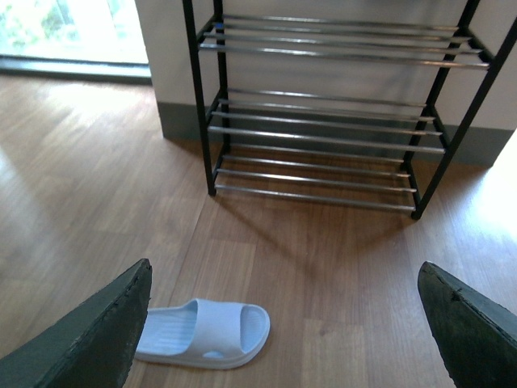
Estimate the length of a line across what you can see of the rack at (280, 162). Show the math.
True size ≈ 50.2 cm
Opposite edges: (197, 109), (477, 109)
Apparent size = 477 - 197 = 280 px
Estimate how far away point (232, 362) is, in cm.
51.8
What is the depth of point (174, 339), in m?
0.542
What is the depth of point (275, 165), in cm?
89.7
